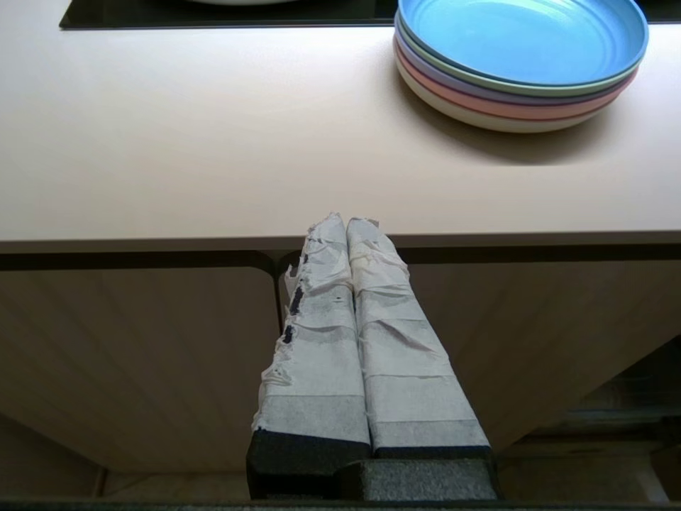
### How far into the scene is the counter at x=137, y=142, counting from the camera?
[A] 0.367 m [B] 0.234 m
A

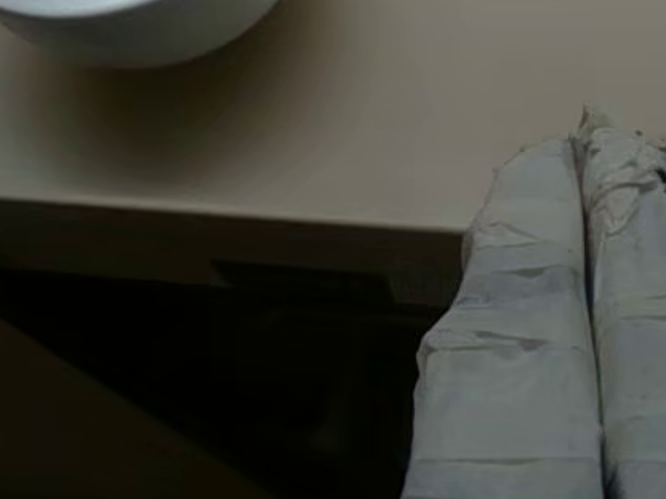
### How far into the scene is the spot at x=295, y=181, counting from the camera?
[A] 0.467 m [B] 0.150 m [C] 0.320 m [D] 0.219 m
C

